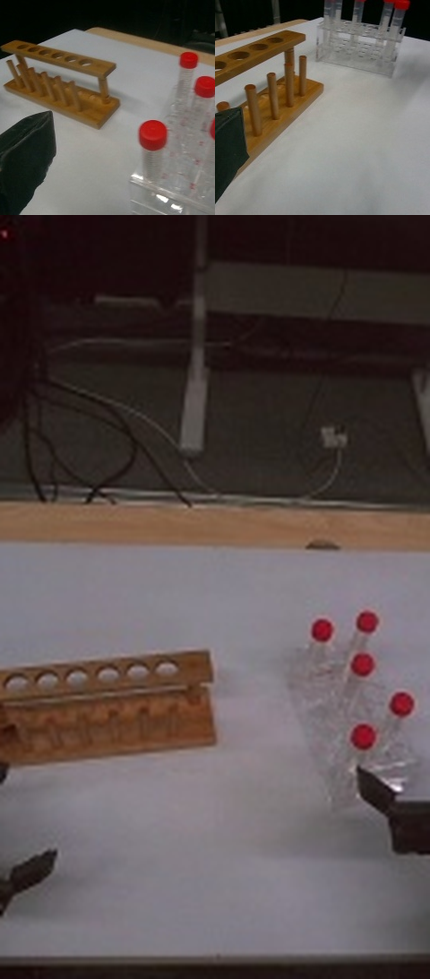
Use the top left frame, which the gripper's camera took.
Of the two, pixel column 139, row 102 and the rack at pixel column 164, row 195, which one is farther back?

pixel column 139, row 102

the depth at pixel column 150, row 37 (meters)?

1.629

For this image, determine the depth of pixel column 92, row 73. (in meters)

0.293

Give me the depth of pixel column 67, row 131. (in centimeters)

32.2

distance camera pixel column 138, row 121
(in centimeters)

31.9

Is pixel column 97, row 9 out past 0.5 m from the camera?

yes

